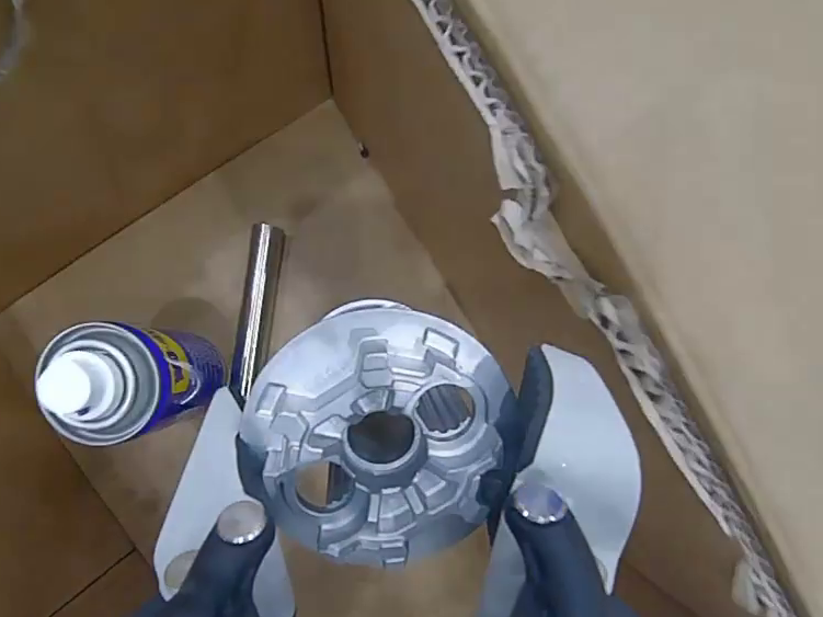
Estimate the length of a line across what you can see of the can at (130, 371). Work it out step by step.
Actual size ~ 4.0 cm
Edge pixels: (130, 324), (130, 438)
Size in pixels = 438 - 324 = 114 px
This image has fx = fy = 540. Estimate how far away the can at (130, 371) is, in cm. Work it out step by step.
Depth = focal length * actual size / size in pixels = 540 * 4.0 / 114 = 18.9 cm
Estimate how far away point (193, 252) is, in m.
0.280
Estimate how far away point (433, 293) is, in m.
0.288
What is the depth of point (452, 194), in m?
0.193
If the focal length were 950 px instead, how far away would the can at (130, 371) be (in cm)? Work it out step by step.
Depth = focal length * actual size / size in pixels = 950 * 4.0 / 114 = 33.3 cm
